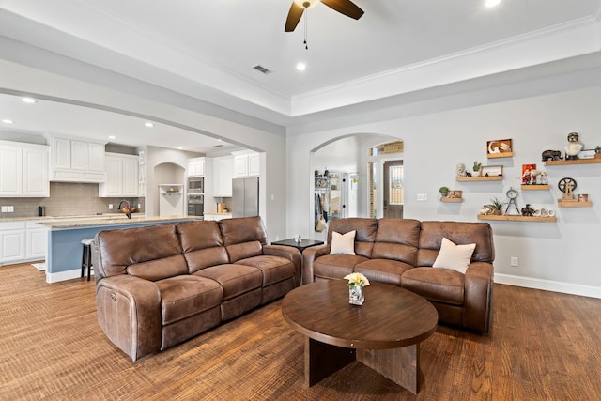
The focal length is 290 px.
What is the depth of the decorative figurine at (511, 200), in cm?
409.4
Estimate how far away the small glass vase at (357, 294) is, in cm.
222.1
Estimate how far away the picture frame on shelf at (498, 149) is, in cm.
412.1
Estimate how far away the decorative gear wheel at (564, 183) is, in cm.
375.8
